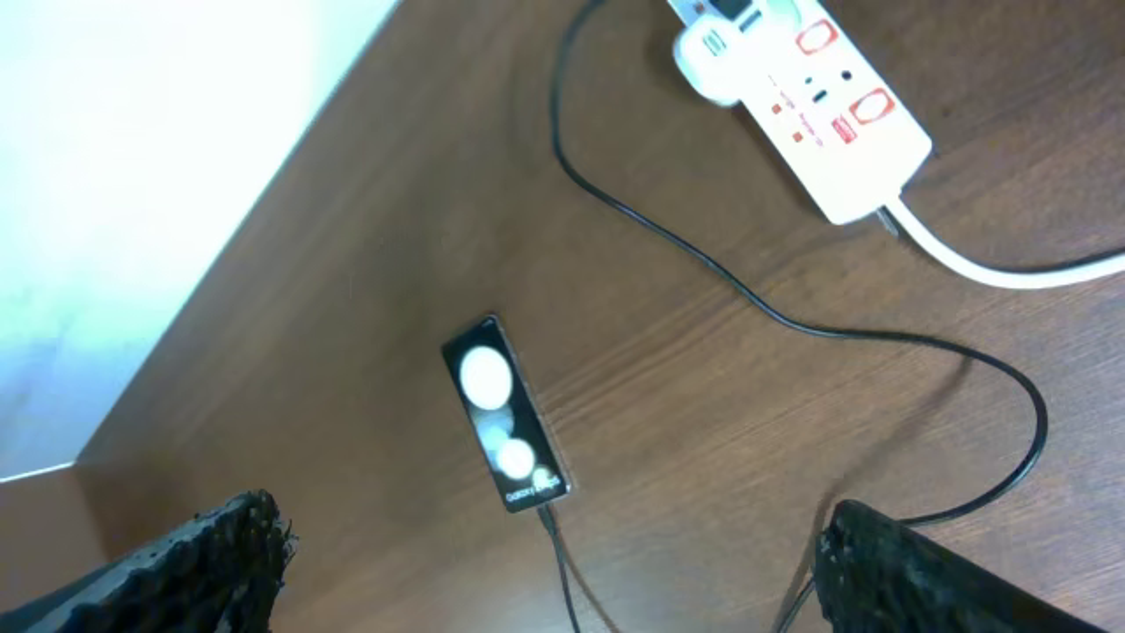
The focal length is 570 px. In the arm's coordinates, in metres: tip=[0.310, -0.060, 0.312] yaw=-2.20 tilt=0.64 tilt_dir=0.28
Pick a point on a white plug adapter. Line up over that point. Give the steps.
White plug adapter: at (767, 55)
Going straight down, the gripper lands at: (809, 345)
Error right in the picture ~ -0.022 m
Error up in the picture ~ 0.177 m
Picture right, in the arm's axes = (cos(yaw), sin(yaw)) = (cos(-2.20), sin(-2.20)) = (-0.589, -0.808)
Picture up, in the arm's axes = (-sin(yaw), cos(yaw)) = (0.808, -0.589)
Move = error right * picture right + error up * picture up = -0.022 * (-0.589, -0.808) + 0.177 * (0.808, -0.589) = (0.156, -0.086) m
Goal = tip + move = (0.310, -0.060) + (0.156, -0.086) = (0.466, -0.146) m
Distance to move = sqrt(0.156**2 + (-0.086)**2) = 0.178 m
Lined up before moving (within 0.02 m)? 0.178 >= 0.02, so no
